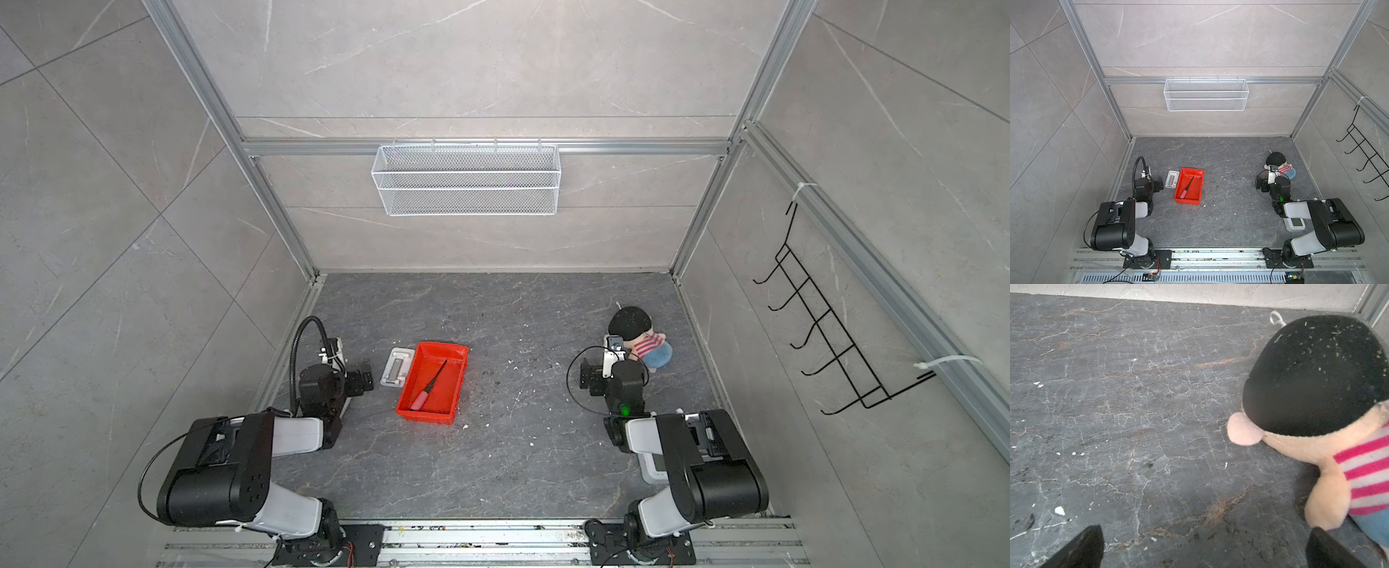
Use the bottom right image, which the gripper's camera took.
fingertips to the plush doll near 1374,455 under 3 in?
no
